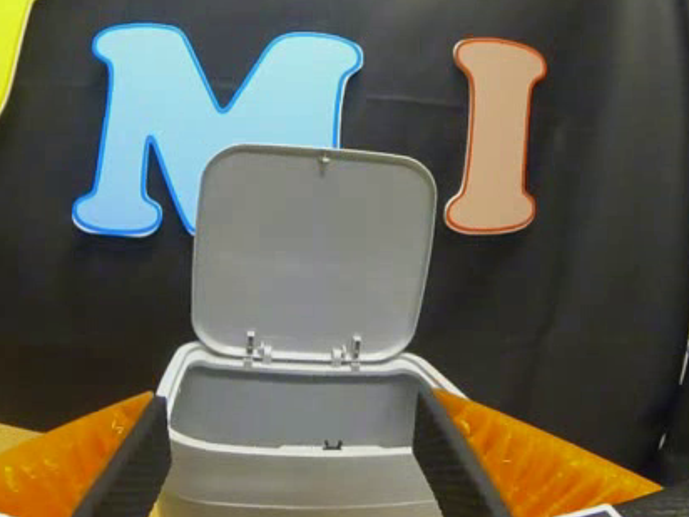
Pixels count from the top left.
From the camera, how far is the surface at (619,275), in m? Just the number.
0.769

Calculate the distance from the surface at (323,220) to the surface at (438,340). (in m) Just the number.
0.402

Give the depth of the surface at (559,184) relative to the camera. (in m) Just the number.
0.749

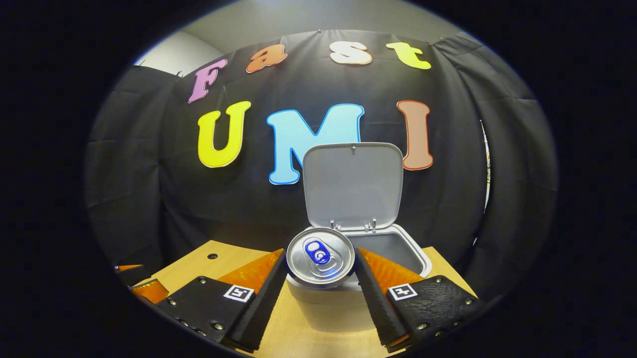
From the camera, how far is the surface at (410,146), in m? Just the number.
0.488

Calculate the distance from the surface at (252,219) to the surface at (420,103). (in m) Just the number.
0.865

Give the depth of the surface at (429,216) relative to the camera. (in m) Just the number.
0.549

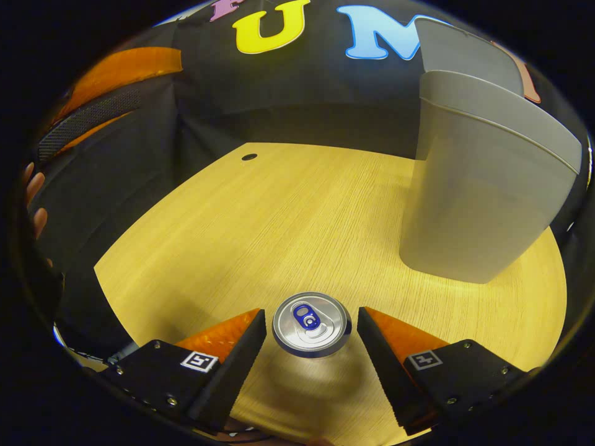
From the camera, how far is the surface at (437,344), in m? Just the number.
0.070

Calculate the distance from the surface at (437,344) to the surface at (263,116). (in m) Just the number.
0.763

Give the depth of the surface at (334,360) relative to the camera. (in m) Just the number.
0.175

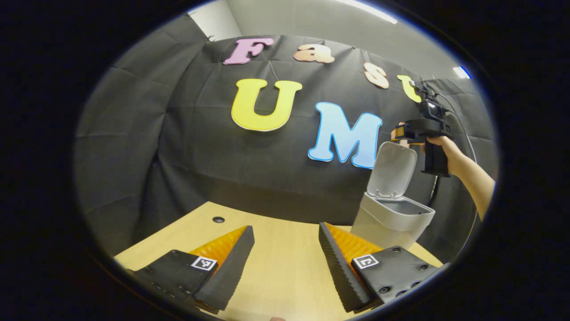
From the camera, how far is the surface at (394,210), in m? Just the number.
0.403

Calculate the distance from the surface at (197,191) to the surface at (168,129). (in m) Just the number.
0.512

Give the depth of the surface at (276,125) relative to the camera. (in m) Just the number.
0.661

